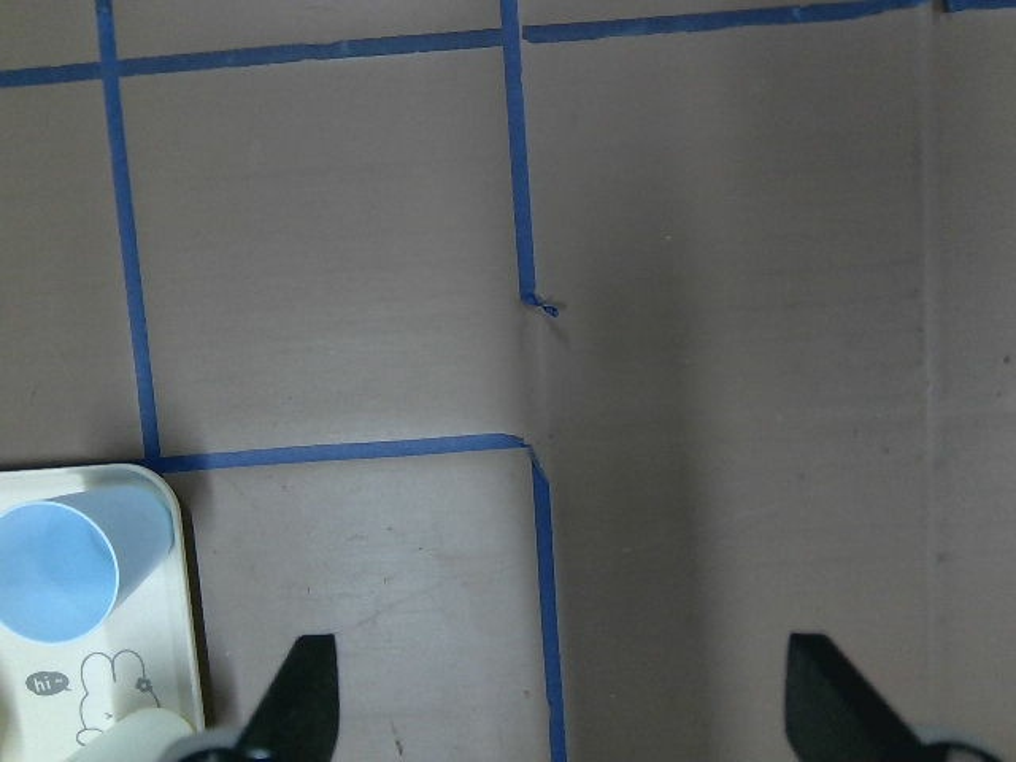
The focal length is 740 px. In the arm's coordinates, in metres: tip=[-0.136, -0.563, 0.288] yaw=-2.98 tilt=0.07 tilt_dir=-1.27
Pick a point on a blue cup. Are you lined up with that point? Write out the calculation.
Blue cup: at (57, 572)
Spot straight below the gripper: (541, 457)
Error right in the picture ≈ -0.288 m
Error up in the picture ≈ -0.059 m
Picture right, in the arm's axes = (cos(yaw), sin(yaw)) = (cos(-2.98), sin(-2.98)) = (-0.987, -0.161)
Picture up, in the arm's axes = (-sin(yaw), cos(yaw)) = (0.161, -0.987)
Move = error right × picture right + error up × picture up = -0.288 × (-0.987, -0.161) + (-0.059) × (0.161, -0.987) = (0.275, 0.105) m
Target = tip + move = (-0.136, -0.563) + (0.275, 0.105) = (0.139, -0.458) m
Distance to move = √(0.275² + 0.105²) = 0.294 m
Lined up (within 0.02 m)? 0.294 ≥ 0.02, so no
